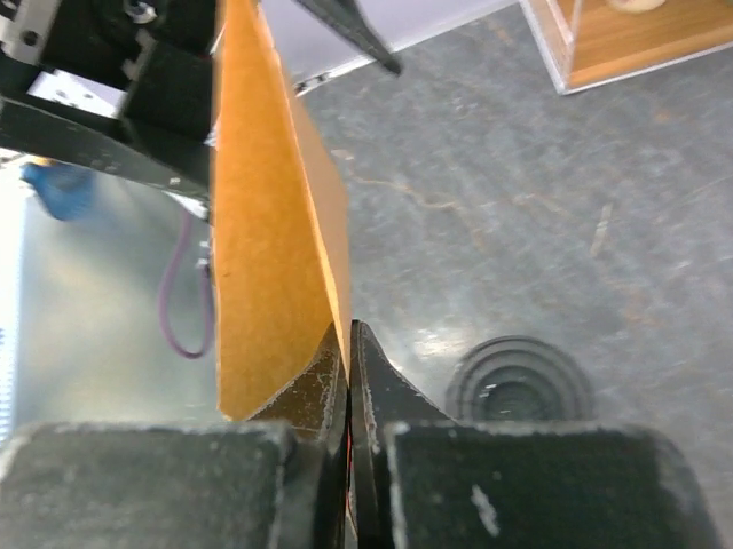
(1) depth from camera for point (x=451, y=90)
Solution: 69 cm.
(2) At what distance from the camera does point (x=377, y=46) appear?
Solution: 19 cm.
(3) How far does the camera sit from point (x=444, y=148)?
Solution: 65 cm.
(4) How far off is point (x=252, y=443) from whoever took this picture?
Solution: 3 cm.
(5) Work out how far point (x=460, y=41) is from the camera's viewpoint.
Solution: 71 cm.
(6) Quick check: how far is point (x=377, y=46) from point (x=252, y=443)?
Solution: 18 cm.
(7) Point (x=601, y=324) — depth?
Solution: 53 cm.
(8) the depth at point (x=710, y=160)?
Solution: 56 cm.
